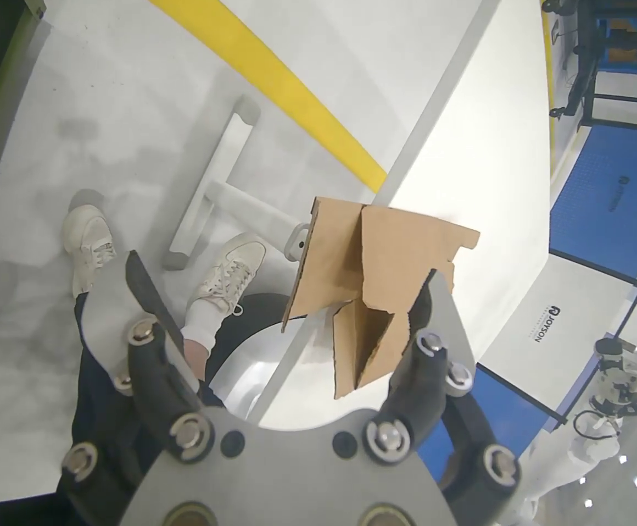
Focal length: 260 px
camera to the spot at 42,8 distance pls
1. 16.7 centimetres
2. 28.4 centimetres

2

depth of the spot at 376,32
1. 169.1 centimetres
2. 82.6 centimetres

2

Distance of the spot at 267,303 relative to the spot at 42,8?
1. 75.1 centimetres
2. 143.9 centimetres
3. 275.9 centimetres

1

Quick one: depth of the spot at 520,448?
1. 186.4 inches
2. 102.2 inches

2

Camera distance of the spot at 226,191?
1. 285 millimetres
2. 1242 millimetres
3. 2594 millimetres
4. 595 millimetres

4

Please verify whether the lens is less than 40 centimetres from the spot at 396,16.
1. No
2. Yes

1

